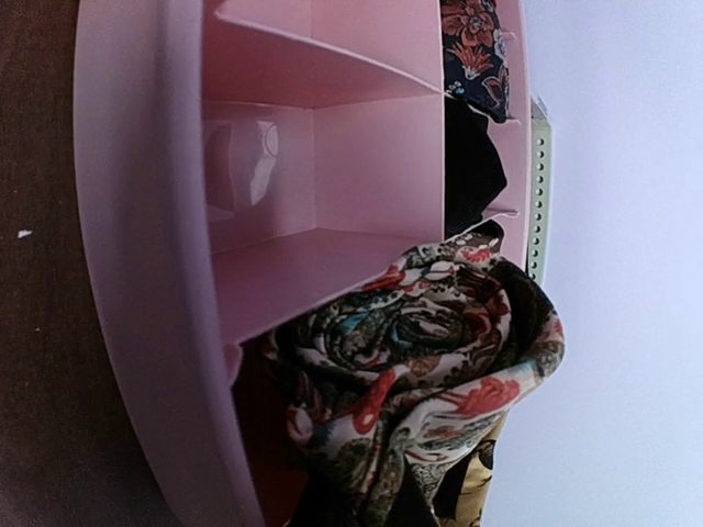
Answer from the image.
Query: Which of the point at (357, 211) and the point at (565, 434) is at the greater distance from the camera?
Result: The point at (565, 434).
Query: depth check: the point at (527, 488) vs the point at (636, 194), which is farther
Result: The point at (527, 488).
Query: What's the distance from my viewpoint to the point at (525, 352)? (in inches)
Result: 3.3 inches.
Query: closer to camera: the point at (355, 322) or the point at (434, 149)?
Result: The point at (355, 322).
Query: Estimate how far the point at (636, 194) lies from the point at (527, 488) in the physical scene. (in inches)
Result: 18.1 inches.
